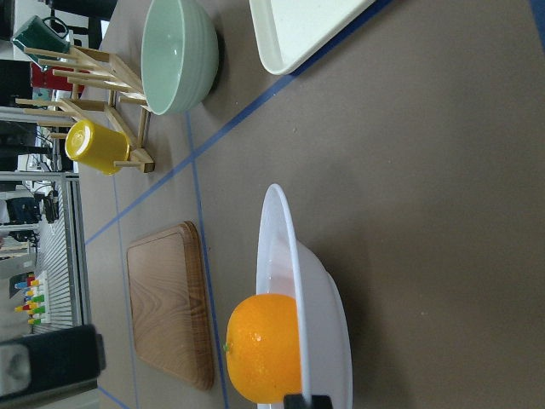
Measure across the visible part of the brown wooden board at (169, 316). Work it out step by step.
Real size ≈ 20.4 cm
Edge pixels: (161, 232), (176, 376)
Size in the image = √((176 - 161)² + (376 - 232)²) = 145 px
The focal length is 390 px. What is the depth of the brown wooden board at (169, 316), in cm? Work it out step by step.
Distance from the camera = focal length × real size / size in the image = 390 × 20.4 / 145 = 54.9 cm
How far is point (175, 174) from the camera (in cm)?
56.2
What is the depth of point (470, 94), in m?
0.213
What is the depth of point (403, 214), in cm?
24.9
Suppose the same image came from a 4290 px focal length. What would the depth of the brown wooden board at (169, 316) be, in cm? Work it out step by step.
Distance from the camera = focal length × real size / size in the image = 4290 × 20.4 / 145 = 603.6 cm
